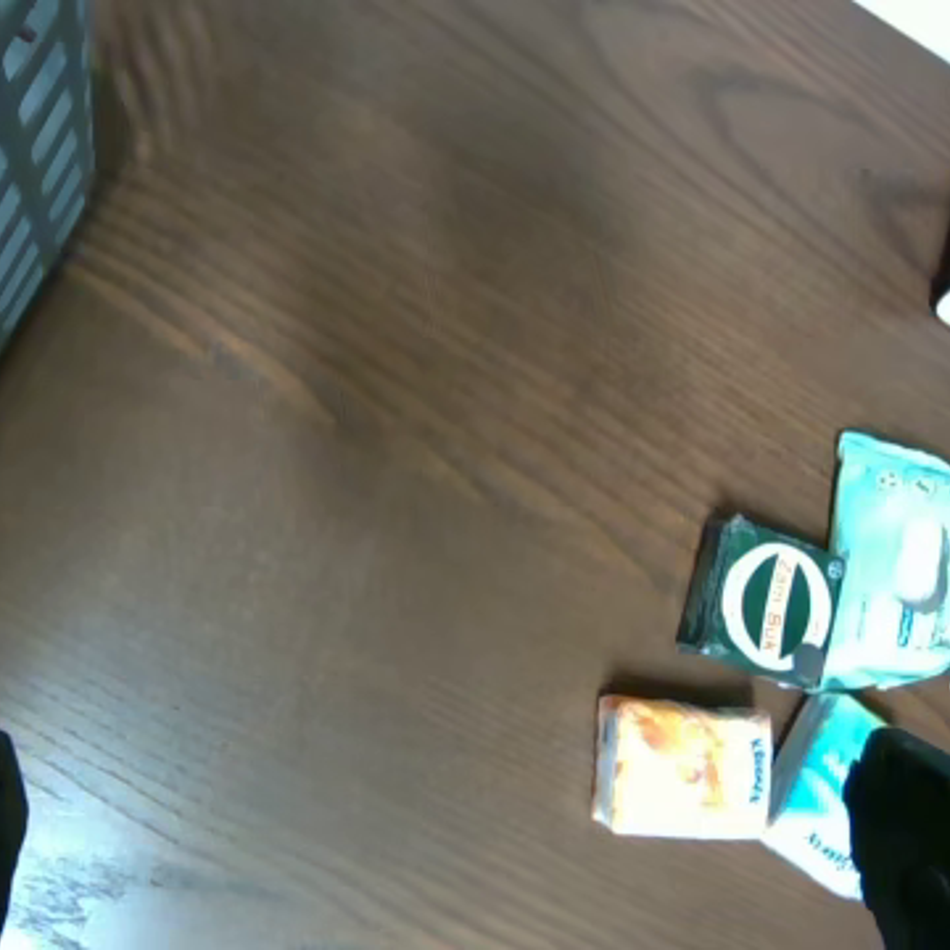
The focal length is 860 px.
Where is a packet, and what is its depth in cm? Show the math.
Position in the image: (911, 505)
Opposite edges: (908, 680), (928, 454)
Size in pixels = sqrt((928 - 908)**2 + (680 - 454)**2) = 227 px
Physical size ~ 11.1 cm
Distance from the camera = focal length * physical size / size in pixels = 860 * 11.1 / 227 = 42.1 cm
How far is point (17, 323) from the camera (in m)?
0.347
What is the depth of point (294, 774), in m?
0.348
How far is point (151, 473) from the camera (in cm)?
35.1
